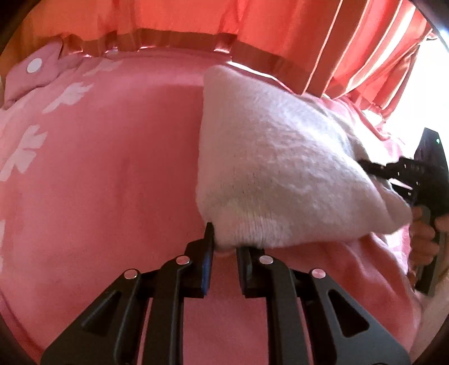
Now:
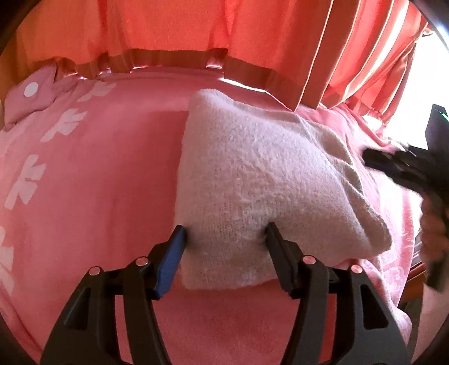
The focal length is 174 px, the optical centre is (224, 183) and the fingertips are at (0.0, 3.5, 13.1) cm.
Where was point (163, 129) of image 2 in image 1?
[176, 102]
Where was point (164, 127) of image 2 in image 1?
[177, 101]
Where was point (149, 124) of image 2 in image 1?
[160, 98]
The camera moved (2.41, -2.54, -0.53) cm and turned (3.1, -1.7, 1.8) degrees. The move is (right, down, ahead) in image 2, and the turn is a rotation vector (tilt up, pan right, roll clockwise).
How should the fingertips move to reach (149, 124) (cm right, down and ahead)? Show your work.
In image 1: (160, 98)
Lens distortion: large, but it has little effect on this depth
Without the rotation = (160, 98) rotated by (-3.1, 1.7, -1.8) degrees = (165, 112)
Parallax in x = 165 - 149 = 16 px
Pixels from centre = 165 - 224 = -59 px
Depth = (focal length * move right - pixels from centre * move ahead) / parallax = (174 * 2.41 - (-59) * (-0.53)) / 16 = (419.34 - 31.27) / 16 = 388.07 / 16 = 24.3 cm
Right of the camera ≈ -11.6 cm
Down from the camera ≈ -9.2 cm
Offset = (right, down, depth) - fingertips = (-11.6, -9.2, 24.3) - (0.0, 3.5, 13.1) = (-11.6, -12.7, 11.2) cm
Between the fingers? no
